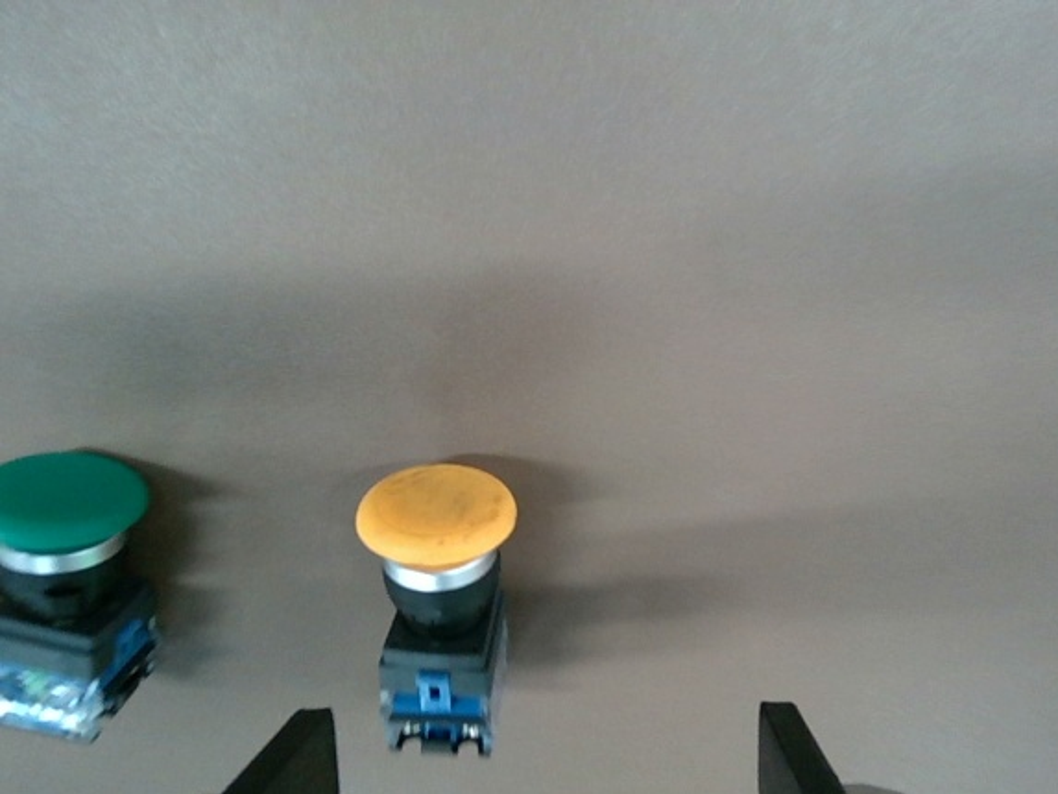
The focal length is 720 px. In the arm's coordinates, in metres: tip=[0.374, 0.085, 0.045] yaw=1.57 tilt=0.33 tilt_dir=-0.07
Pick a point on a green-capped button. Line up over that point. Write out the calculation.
Green-capped button: pixel (65, 553)
Going straight down, the gripper lands at: (565, 582)
Gap right in the image: about -0.124 m
Gap up in the image: about 0.030 m
Image right, in the arm's axes = (cos(yaw), sin(yaw)) = (cos(1.57), sin(1.57)) = (0.001, 1.000)
Image up, in the arm's axes = (-sin(yaw), cos(yaw)) = (-1.000, 0.001)
Move = gap right * image right + gap up * image up = -0.124 * (0.001, 1.000) + 0.030 * (-1.000, 0.001) = (-0.030, -0.124) m
Goal = tip + move = (0.374, 0.085) + (-0.030, -0.124) = (0.344, -0.039) m
Distance to move = sqrt((-0.030)^2 + (-0.124)^2) = 0.128 m
Lined up already (within 0.02 m)? 0.128 >= 0.02, so no
